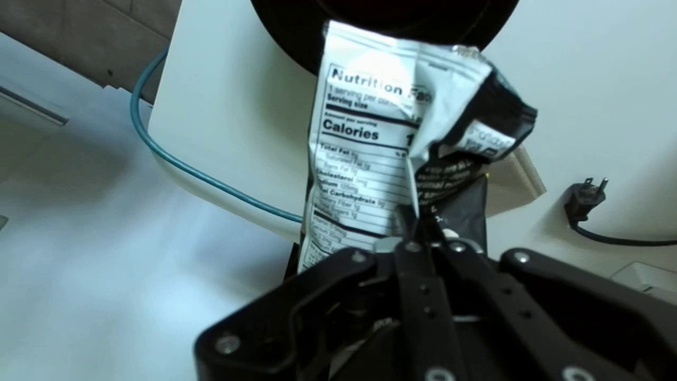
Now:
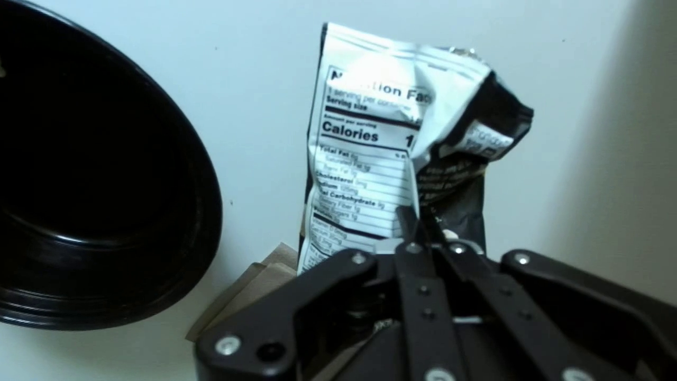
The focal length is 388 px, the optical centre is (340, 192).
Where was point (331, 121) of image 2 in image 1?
moved
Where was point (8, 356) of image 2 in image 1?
[228, 111]
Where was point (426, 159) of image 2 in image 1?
moved
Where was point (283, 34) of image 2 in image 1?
out of view
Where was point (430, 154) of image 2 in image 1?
moved
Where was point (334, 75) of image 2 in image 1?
moved
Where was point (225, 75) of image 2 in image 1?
out of view
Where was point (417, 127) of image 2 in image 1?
moved
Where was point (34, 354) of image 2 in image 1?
[247, 115]
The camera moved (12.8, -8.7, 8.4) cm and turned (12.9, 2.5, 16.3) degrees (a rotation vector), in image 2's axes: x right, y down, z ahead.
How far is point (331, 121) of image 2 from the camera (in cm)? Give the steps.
In image 1: it moved, so can't triangulate
Estimated depth ~ 14.9 cm
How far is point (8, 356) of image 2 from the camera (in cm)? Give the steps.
In image 1: (228, 111)
Lens distortion: small
Corrected for the turn = (228, 111) rotated by (-12.9, -2.5, -16.3) degrees = (205, 235)
Parallax in x = 205 - 8 = 197 px
Pixels from centre = 205 - 340 = -135 px
Depth = (focal length * move right - pixels from centre * move ahead) / parallax = (388 * 12.8 - (-135) * 8.4) / 197 = (4966.4 - (-1134)) / 197 = 6100.4 / 197 = 31.0 cm
